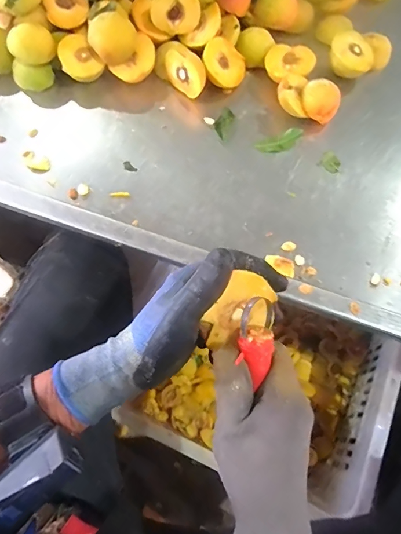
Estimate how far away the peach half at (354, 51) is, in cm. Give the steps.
Edge pixels: (351, 30), (351, 78)
Actual size ~ 6.8 cm
Apparent size = 78 - 30 = 48 px
Focal length ~ 380 px
Distance from the camera = focal length * actual size / apparent size = 380 * 6.8 / 48 = 53.8 cm
